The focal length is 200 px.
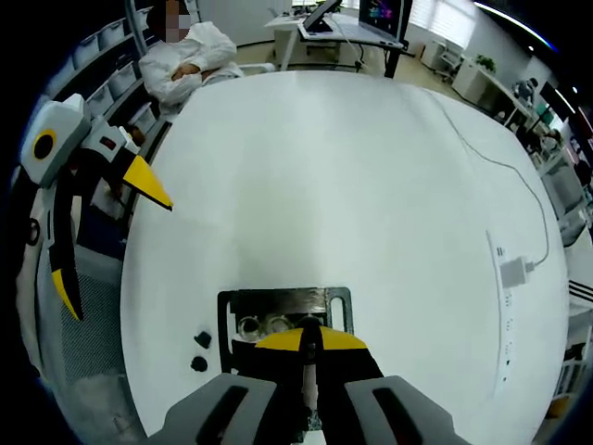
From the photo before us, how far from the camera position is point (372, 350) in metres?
0.171

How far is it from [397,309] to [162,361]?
0.286 m

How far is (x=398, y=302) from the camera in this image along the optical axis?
0.189 meters

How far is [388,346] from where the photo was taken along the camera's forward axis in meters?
0.172

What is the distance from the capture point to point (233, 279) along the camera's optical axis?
0.197m

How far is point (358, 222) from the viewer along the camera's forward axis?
22.1cm

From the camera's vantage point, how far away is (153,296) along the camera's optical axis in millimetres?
184

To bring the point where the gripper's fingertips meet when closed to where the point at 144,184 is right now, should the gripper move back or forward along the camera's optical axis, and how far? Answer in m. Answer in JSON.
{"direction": "back", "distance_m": 0.029}

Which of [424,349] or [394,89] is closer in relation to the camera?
[424,349]

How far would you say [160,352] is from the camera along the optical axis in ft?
0.521

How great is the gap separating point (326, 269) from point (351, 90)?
15.07 inches

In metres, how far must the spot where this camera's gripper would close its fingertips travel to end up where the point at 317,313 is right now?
0.020

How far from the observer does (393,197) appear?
235mm

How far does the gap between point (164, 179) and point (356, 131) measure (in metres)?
0.321

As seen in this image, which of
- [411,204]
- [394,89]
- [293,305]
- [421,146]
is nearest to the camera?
[293,305]

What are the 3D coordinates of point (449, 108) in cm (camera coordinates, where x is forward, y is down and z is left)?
(35.3, -36.1, -40.6)

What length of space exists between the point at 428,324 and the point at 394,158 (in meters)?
0.232

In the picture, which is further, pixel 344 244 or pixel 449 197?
pixel 449 197

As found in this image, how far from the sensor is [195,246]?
8.24 inches

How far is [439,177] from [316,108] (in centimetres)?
24.2

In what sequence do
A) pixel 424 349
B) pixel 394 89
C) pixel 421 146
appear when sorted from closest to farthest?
pixel 424 349 → pixel 421 146 → pixel 394 89

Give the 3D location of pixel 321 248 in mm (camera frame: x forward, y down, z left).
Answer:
(210, 14, -17)

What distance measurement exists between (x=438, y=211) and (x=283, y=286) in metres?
0.229

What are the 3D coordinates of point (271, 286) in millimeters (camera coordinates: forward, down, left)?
(195, 52, 35)

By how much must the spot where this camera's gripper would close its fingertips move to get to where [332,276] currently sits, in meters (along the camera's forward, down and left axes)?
(0.074, -0.019, -0.023)

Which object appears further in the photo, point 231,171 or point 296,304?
point 231,171

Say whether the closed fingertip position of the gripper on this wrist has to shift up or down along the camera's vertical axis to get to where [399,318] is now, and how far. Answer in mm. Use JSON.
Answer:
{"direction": "down", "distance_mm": 28}
